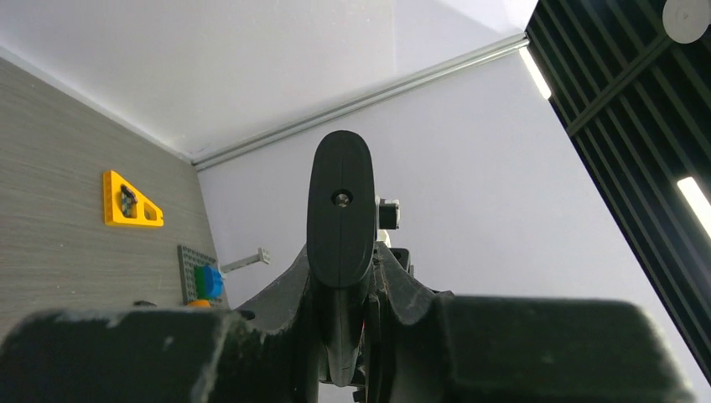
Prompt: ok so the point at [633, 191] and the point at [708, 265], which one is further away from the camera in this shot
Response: The more distant is the point at [633, 191].

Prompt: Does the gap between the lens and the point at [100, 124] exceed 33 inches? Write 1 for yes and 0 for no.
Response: 0

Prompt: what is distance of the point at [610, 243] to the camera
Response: Roughly 32.6 inches.

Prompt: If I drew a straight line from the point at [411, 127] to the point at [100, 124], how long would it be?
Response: Roughly 26.8 inches in a straight line.

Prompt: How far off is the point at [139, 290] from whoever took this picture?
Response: Somewhere near 23.0 inches.

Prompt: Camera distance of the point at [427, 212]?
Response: Roughly 35.3 inches from the viewpoint.

